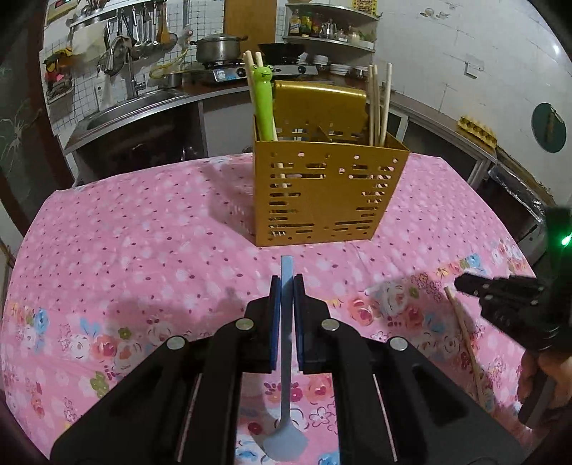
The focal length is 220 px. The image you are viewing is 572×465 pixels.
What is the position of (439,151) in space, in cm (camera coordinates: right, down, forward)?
(84.8, -42.5, 95.1)

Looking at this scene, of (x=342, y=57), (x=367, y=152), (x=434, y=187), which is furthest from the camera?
(x=342, y=57)

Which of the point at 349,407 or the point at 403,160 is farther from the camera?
the point at 403,160

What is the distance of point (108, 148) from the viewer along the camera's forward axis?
65.2 centimetres

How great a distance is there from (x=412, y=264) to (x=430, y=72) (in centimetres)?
170.3

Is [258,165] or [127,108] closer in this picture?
[258,165]

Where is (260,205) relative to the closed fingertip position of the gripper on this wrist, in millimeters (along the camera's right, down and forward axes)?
(-24, -56, 77)

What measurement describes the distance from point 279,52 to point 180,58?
1.994 ft

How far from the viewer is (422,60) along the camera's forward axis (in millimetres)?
1045

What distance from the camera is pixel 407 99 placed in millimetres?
1158

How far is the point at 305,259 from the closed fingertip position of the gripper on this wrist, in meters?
0.114

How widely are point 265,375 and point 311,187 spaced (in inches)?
6.77

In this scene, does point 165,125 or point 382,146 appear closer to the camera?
point 382,146

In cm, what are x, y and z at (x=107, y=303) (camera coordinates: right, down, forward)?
(-19.4, 8.2, 17.2)

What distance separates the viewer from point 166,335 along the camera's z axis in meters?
0.167

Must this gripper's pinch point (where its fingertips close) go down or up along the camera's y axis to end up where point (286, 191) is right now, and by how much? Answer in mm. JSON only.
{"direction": "up", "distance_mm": 68}

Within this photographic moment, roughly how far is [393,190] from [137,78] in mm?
1381

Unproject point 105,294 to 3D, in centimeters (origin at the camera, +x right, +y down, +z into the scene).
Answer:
(-20.2, 7.4, 17.8)

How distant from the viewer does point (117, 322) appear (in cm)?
16.1

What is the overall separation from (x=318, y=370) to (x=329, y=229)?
0.644 feet

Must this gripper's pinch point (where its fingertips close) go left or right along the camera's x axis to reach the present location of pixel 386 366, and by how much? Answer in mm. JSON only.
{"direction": "right", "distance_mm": 32}

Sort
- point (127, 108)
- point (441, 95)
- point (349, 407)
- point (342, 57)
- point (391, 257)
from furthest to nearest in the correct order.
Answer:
1. point (342, 57)
2. point (441, 95)
3. point (127, 108)
4. point (391, 257)
5. point (349, 407)

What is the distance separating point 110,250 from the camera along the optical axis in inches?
8.58

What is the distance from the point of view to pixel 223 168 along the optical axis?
13.41 inches

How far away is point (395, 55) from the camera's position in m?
1.172

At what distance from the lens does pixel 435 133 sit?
88.3cm

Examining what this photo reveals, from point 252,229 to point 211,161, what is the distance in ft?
0.596
